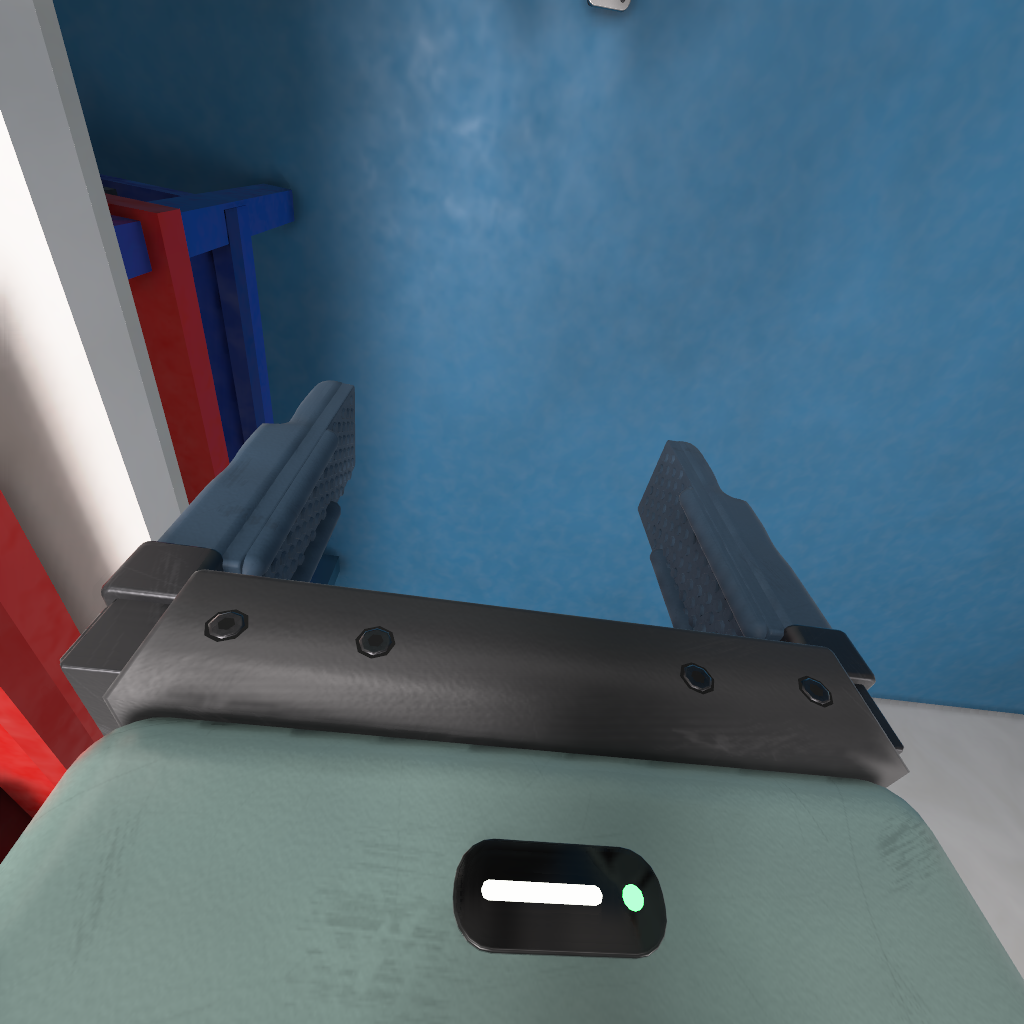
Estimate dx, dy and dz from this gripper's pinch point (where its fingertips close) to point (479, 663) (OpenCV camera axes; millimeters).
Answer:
(-3, 38, -92)

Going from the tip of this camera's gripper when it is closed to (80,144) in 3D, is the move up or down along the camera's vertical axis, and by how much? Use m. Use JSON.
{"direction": "up", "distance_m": 0.279}

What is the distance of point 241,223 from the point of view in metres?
0.804

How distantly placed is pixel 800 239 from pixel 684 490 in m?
1.231

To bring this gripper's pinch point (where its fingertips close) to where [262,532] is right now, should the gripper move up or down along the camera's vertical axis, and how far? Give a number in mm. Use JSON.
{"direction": "down", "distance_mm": 23}

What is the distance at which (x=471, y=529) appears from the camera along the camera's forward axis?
5.031 feet

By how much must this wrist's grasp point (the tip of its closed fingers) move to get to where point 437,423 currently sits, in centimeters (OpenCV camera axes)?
(-20.2, -22.2, 115.4)

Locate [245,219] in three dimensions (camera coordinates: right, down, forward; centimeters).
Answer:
(-45.3, -49.7, 81.5)

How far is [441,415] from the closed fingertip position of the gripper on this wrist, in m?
1.180

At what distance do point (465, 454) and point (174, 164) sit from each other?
33.88 inches

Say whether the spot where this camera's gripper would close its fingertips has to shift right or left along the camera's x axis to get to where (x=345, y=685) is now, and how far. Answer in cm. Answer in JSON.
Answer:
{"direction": "left", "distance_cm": 1.8}

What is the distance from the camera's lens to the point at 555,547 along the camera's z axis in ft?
5.189

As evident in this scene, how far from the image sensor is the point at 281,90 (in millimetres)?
891

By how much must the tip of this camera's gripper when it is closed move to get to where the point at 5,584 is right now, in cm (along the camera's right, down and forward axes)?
(-47.2, 8.7, 29.5)

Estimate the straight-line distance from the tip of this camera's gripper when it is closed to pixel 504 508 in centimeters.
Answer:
133.1

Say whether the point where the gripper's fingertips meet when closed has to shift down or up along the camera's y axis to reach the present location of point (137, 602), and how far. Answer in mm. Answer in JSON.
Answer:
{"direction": "down", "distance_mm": 32}

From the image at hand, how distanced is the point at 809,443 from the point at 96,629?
1.578 metres

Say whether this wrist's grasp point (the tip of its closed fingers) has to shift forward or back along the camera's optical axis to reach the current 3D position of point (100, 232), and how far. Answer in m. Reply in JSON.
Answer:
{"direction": "forward", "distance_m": 0.270}

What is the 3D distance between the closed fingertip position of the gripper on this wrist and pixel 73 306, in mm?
474

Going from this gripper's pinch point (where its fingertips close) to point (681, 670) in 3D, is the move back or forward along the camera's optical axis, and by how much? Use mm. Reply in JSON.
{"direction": "back", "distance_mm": 86}
